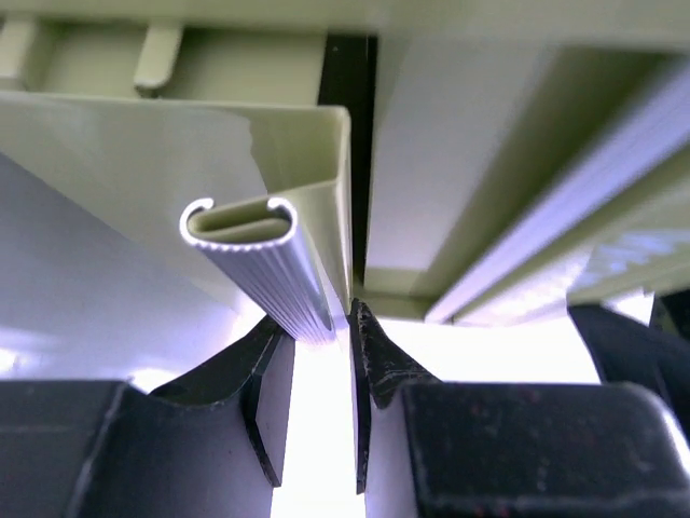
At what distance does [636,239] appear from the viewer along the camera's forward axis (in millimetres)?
116

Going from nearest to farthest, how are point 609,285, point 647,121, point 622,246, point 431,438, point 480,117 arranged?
1. point 431,438
2. point 647,121
3. point 480,117
4. point 622,246
5. point 609,285

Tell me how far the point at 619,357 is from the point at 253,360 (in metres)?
0.179

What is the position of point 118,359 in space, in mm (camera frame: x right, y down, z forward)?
(-79, 35, 152)

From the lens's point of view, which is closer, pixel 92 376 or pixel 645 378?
pixel 92 376

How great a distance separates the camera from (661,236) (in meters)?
0.112

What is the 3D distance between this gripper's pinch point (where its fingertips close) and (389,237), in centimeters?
4.7

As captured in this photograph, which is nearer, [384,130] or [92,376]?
[384,130]

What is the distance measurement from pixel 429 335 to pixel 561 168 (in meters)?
0.210

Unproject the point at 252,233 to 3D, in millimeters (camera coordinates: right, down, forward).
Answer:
(-12, -4, 60)

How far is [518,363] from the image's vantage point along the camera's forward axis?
0.932 feet

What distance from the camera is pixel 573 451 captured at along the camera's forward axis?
0.101 ft

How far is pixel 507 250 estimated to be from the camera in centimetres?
14.1

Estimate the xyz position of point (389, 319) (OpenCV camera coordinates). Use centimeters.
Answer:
(3.7, 4.0, 29.6)

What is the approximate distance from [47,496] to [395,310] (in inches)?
10.69

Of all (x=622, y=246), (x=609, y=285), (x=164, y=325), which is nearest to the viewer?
(x=622, y=246)

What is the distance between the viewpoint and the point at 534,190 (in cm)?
11.0

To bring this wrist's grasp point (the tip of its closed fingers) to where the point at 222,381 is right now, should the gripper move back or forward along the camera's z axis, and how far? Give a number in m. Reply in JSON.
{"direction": "back", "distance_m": 0.072}

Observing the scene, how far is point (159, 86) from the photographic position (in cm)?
7.1

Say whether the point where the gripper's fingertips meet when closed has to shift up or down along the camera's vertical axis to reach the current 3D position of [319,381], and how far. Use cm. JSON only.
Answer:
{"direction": "down", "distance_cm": 5.3}

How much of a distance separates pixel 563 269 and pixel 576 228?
35mm

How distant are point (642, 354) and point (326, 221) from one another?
0.591 ft

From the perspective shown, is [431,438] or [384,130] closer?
[431,438]

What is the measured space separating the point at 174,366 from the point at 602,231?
175mm

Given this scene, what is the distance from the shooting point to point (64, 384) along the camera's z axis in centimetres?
3.4

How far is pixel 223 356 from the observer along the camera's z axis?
9.1cm

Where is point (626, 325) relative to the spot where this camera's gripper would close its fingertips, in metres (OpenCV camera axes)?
(0.129, 0.010, 0.028)
